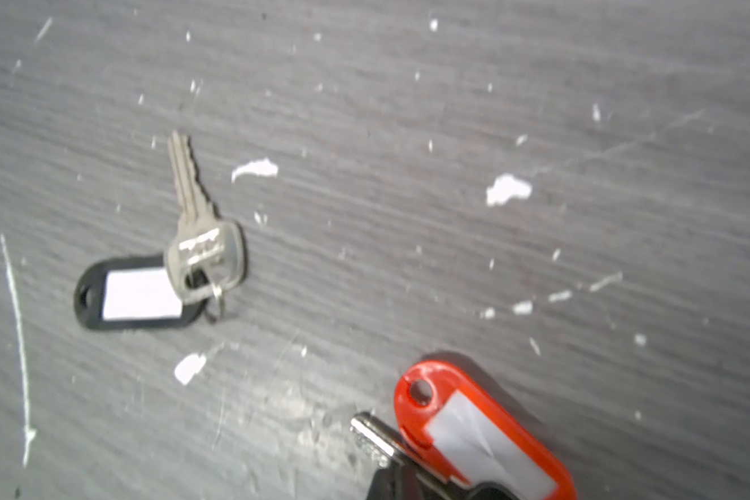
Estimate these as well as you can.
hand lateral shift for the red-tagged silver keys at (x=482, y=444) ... 0.7 in right.
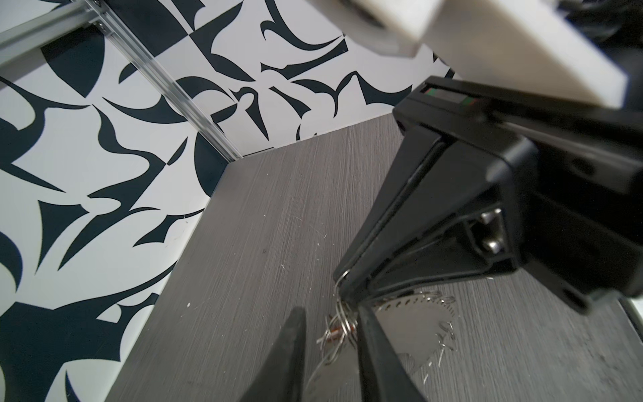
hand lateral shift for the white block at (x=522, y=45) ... 1.9 in right.
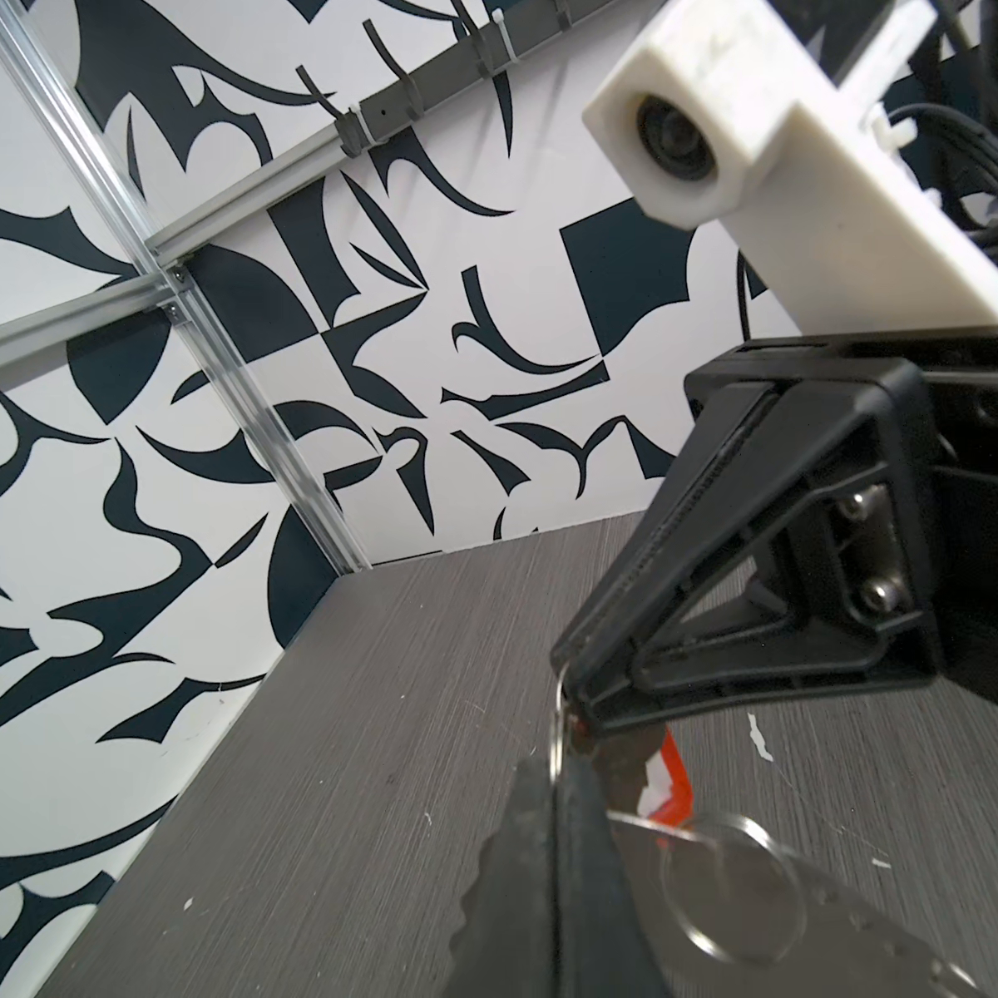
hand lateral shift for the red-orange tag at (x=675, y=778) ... 1.2 in right.
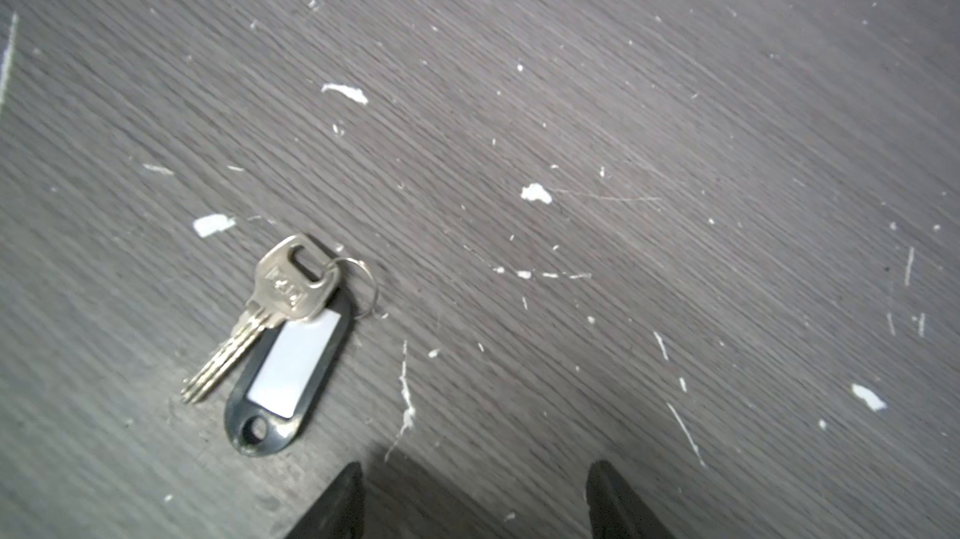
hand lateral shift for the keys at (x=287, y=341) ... 2.3 in left.
